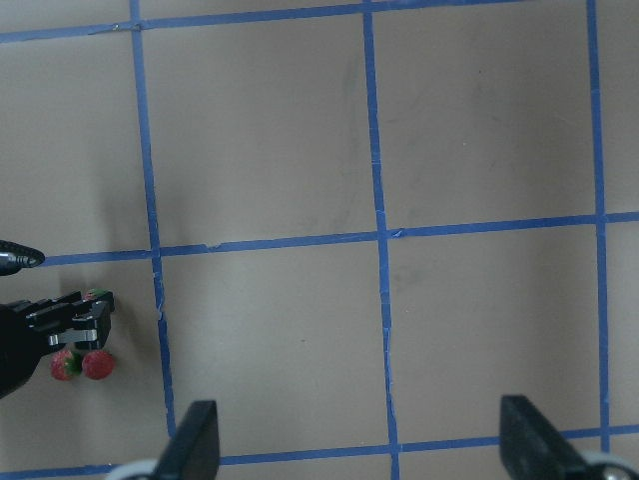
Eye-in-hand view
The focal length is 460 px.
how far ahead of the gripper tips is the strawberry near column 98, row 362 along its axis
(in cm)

30.8 cm

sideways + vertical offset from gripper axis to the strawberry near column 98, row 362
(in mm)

left: 246 mm; down: 100 mm

